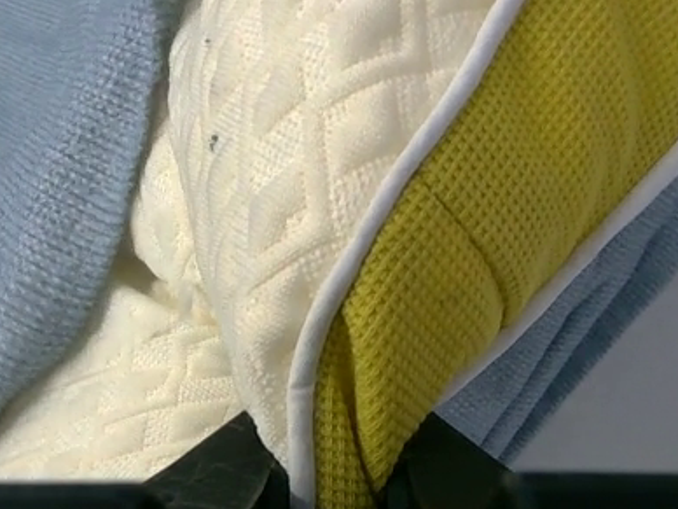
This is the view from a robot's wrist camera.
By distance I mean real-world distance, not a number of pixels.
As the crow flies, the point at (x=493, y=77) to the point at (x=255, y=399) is 5 centimeters.
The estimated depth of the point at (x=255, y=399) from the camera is 9 centimeters.
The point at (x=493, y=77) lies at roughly 9 centimeters from the camera.
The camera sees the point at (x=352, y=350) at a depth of 9 centimeters.
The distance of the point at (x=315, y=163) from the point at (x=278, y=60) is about 2 centimeters.
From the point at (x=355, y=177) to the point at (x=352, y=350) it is 2 centimeters.
